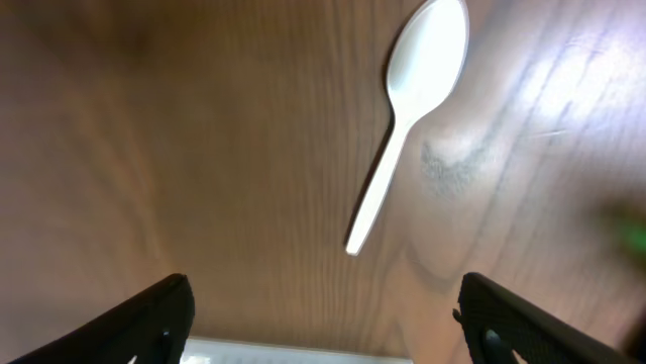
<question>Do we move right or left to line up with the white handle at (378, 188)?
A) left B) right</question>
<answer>B</answer>
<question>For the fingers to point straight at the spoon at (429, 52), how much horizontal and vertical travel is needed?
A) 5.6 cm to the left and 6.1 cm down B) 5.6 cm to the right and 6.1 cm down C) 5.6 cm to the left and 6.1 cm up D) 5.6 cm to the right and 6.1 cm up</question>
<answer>D</answer>
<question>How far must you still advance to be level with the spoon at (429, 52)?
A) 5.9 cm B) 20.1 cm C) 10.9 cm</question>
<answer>C</answer>
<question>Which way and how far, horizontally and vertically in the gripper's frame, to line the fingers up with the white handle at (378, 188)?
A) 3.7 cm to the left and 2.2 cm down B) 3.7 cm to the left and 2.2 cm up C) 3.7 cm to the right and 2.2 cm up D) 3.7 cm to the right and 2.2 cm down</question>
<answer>D</answer>
